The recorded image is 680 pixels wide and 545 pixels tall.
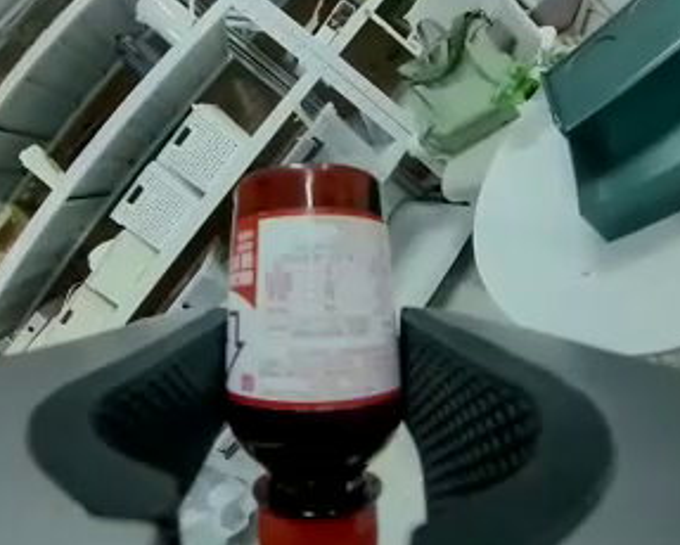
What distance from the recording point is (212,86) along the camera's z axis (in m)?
1.53

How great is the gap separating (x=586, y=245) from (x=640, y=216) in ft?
0.22

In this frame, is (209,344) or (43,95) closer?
(209,344)

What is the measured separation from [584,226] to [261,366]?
0.39 metres

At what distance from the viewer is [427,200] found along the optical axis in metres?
1.73

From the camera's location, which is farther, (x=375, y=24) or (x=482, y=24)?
(x=375, y=24)

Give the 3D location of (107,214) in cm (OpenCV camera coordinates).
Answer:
(-113.2, -21.3, 156.0)

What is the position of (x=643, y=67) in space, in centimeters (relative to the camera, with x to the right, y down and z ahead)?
(31.5, -17.2, 26.2)

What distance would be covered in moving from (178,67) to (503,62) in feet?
3.55

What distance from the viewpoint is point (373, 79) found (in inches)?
68.97

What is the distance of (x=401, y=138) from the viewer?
3.992 feet

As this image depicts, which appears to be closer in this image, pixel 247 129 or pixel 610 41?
pixel 610 41

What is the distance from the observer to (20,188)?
4.429 feet

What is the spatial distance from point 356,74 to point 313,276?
1236 millimetres

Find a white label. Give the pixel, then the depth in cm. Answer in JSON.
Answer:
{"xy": [311, 313], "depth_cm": 10.2}

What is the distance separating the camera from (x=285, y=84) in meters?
1.56

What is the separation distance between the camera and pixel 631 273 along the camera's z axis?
287mm

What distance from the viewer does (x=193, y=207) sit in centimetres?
115.2
